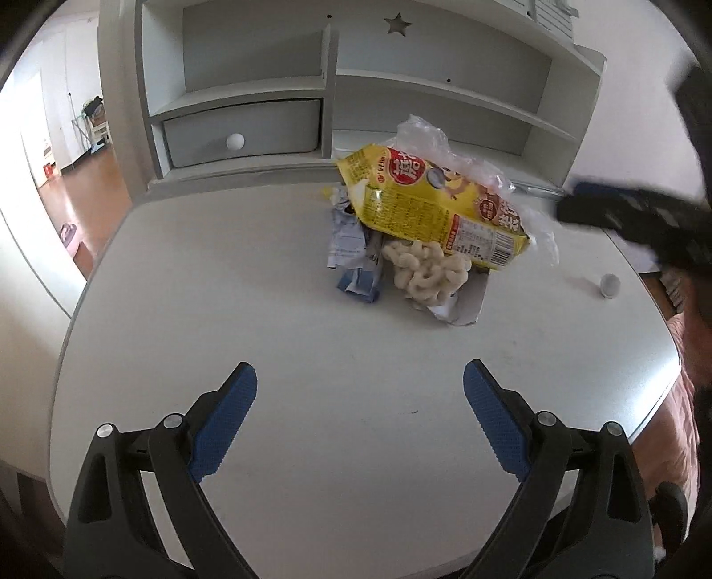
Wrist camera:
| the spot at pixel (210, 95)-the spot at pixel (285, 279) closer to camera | The spot at pixel (285, 279) |
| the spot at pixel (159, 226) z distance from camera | 238 millimeters |
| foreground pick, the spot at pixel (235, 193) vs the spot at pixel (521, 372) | The spot at pixel (521, 372) |
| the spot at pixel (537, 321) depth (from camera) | 205 millimeters |
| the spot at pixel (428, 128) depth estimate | 208 millimeters |
